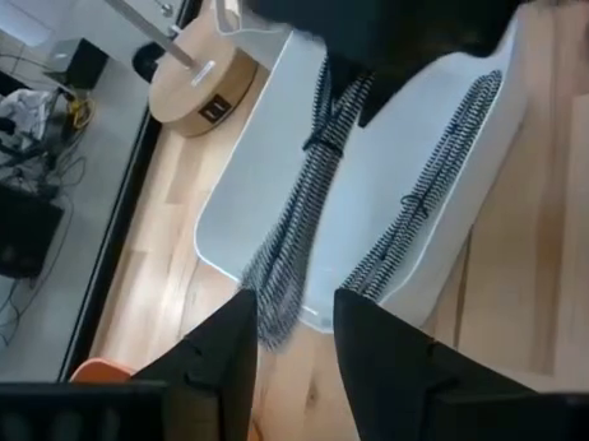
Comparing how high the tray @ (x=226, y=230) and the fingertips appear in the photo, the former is higher.
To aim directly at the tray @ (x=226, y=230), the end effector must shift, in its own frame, down.
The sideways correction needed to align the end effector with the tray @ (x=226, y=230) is 3.1 cm left.
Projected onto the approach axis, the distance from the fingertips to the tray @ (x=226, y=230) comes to 17.1 cm.
